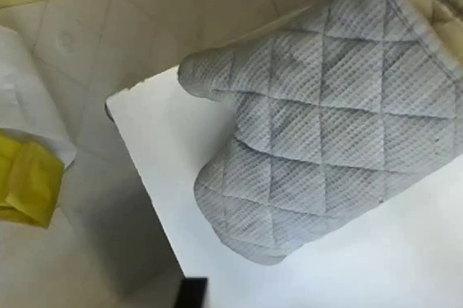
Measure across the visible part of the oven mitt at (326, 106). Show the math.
Physical span ≈ 15.4 cm
Edge pixels: (280, 27), (382, 202)
Span in the image = √((382 - 280)² + (202 - 27)²) = 203 px
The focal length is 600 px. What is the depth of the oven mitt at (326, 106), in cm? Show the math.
Distance from the camera = focal length · physical span / span in the image = 600 · 15.4 / 203 = 45.5 cm
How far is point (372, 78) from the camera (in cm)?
40.5
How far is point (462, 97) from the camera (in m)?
0.380
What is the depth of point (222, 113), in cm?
56.8
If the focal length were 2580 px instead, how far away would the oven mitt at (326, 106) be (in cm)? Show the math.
Distance from the camera = focal length · physical span / span in the image = 2580 · 15.4 / 203 = 195.7 cm
